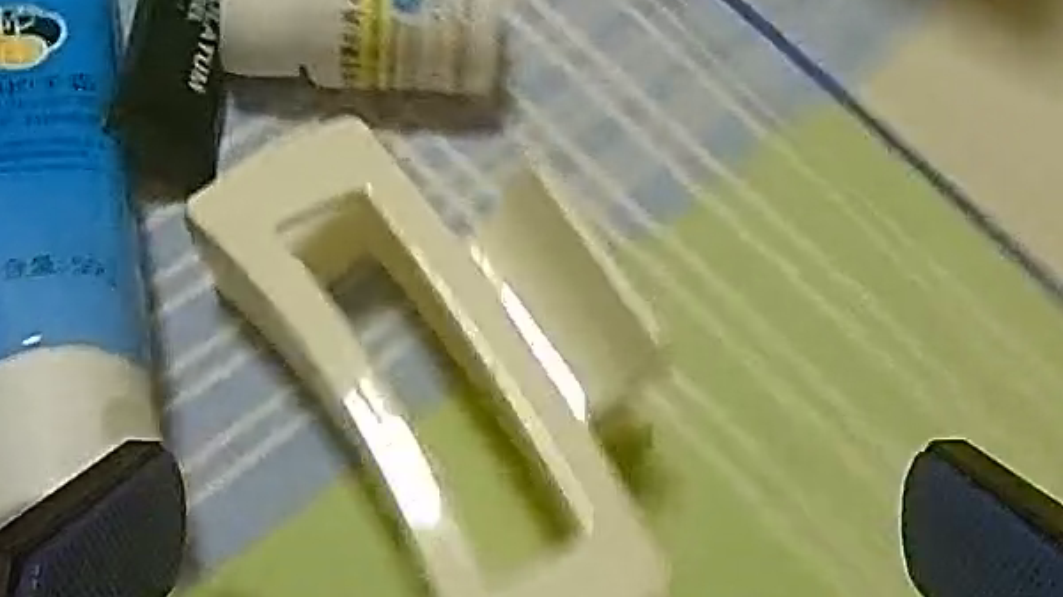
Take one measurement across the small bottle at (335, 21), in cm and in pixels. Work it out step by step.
Physical size ~ 4.8 cm
Endpoints: (216, 19), (504, 24)
Size in the image = sqrt((504 - 216)**2 + (24 - 19)**2) = 288 px
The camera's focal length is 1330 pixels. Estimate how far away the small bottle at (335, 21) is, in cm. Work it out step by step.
Depth = focal length * physical size / size in the image = 1330 * 4.8 / 288 = 22.2 cm
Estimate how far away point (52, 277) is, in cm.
17.4
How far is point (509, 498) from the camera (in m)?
0.192
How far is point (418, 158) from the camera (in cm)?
22.6
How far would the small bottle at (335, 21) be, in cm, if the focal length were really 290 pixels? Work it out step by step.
Depth = focal length * physical size / size in the image = 290 * 4.8 / 288 = 4.8 cm
